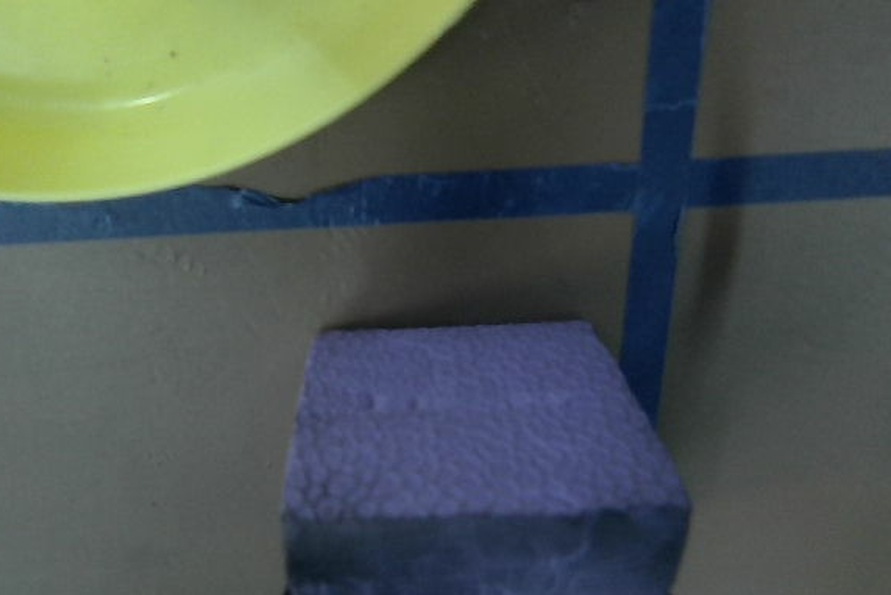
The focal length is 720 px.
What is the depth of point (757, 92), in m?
0.135
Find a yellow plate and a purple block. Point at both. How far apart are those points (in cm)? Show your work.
Yellow plate: pixel (139, 81), depth ≈ 12.2 cm
Purple block: pixel (486, 519), depth ≈ 9.8 cm
Offset across the image ≈ 8.7 cm
Depth offset = 12.2 - 9.8 = 2.4 cm
Straight-line distance = √(offset across the image² + depth offset²) = √(8.7² + 2.4²) = 9.0 cm
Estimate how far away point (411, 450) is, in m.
0.110
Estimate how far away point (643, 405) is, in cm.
16.6
